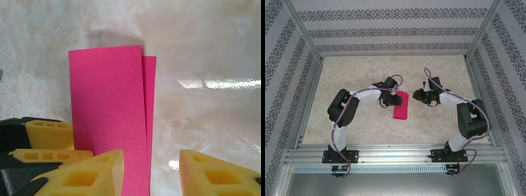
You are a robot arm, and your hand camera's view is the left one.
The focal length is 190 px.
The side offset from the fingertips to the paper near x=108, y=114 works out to 3.9 centimetres to the left.
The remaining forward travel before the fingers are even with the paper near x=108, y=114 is 7.3 centimetres.
